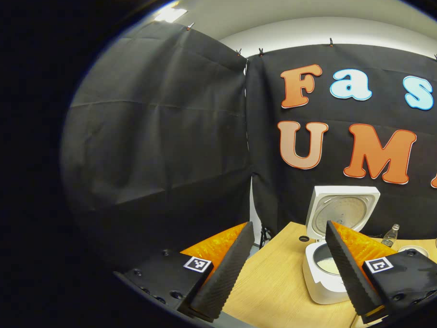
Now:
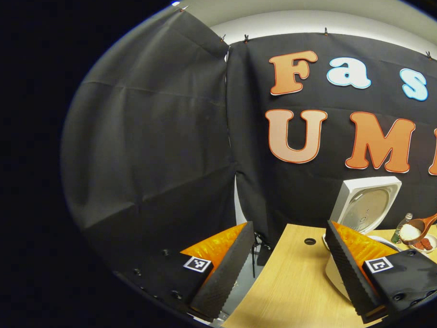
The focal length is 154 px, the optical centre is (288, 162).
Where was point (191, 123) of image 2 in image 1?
[213, 133]
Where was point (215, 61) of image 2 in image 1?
[234, 75]
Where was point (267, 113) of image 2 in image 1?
[278, 124]
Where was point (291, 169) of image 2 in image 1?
[298, 174]
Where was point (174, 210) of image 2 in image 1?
[195, 199]
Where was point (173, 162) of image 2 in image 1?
[197, 162]
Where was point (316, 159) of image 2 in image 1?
[318, 166]
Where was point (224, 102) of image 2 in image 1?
[244, 113]
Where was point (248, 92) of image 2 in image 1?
[264, 104]
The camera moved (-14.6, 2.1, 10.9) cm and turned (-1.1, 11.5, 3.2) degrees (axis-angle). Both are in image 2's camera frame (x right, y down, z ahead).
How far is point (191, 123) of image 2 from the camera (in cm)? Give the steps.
Same point in image 1: (213, 133)
Lens distortion: too large to triangulate
Depth by eye: about 55.0 cm
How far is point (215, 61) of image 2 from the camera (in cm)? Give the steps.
Same point in image 1: (234, 75)
Lens distortion: too large to triangulate
Depth by eye: about 66.7 cm
